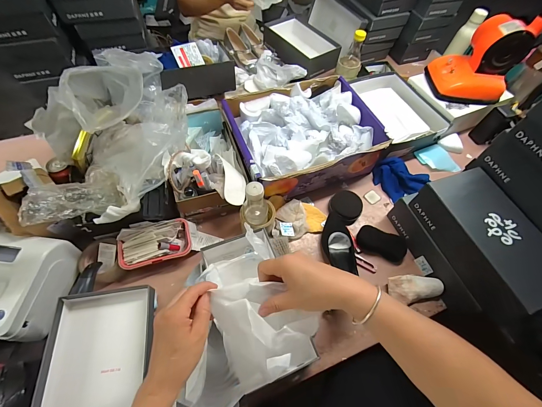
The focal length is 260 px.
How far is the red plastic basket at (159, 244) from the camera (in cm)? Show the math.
Endpoints: (117, 253), (191, 233)
Real size ≈ 18.3 cm
Size in pixels = sqrt((191 - 117)^2 + (253 - 233)^2) = 77 px
Depth = focal length * real size / size in pixels = 260 * 18.3 / 77 = 61.8 cm
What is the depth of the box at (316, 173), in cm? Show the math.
Endpoints: (240, 154), (372, 112)
Real size ≈ 41.8 cm
Size in pixels = sqrt((372 - 240)^2 + (154 - 112)^2) = 139 px
Depth = focal length * real size / size in pixels = 260 * 41.8 / 139 = 78.2 cm
